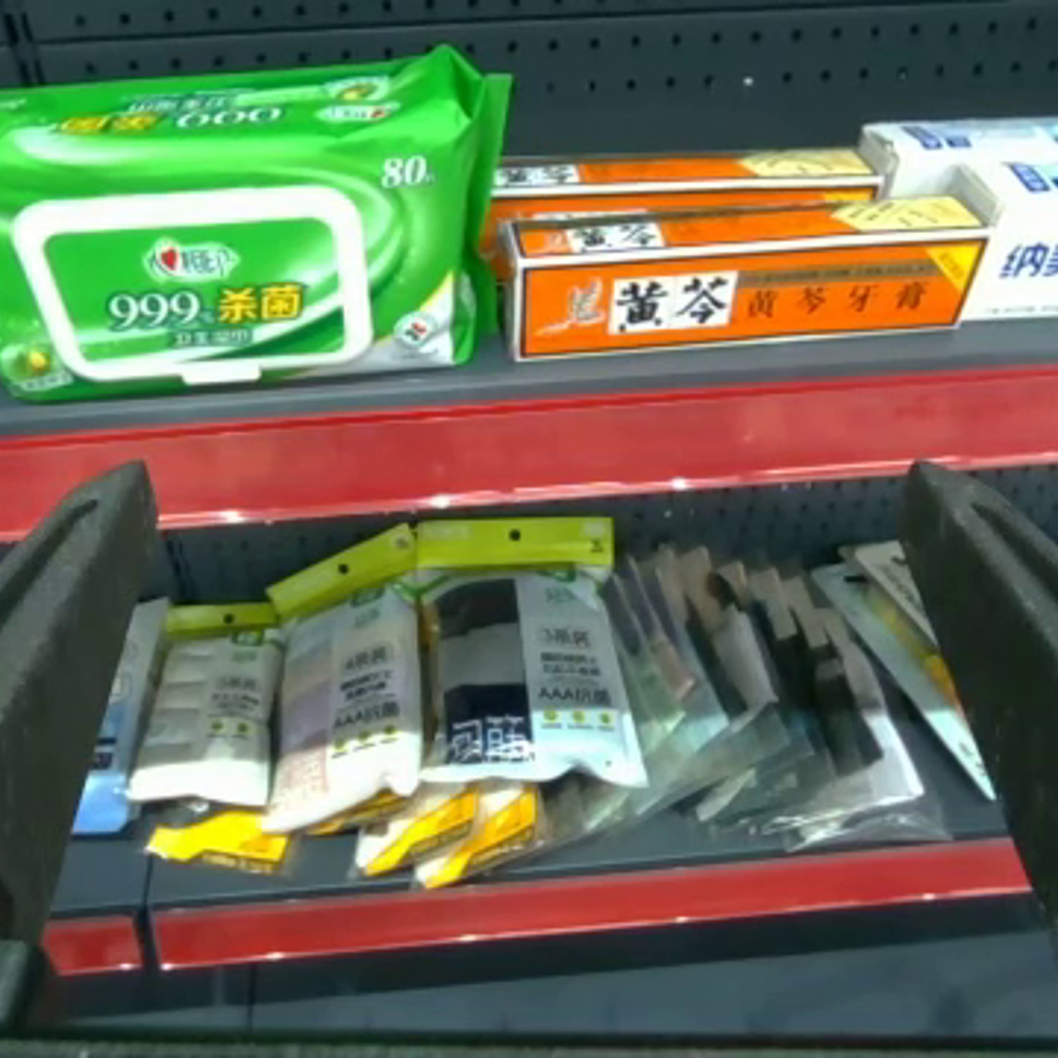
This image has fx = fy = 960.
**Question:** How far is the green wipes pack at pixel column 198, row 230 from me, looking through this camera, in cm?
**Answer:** Approximately 33 cm.

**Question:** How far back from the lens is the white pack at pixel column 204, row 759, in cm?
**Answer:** Roughly 68 cm.

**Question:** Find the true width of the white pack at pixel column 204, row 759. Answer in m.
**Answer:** About 0.08 m.

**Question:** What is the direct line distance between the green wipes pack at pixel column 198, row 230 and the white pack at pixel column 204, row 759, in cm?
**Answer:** Somewhere around 45 cm.

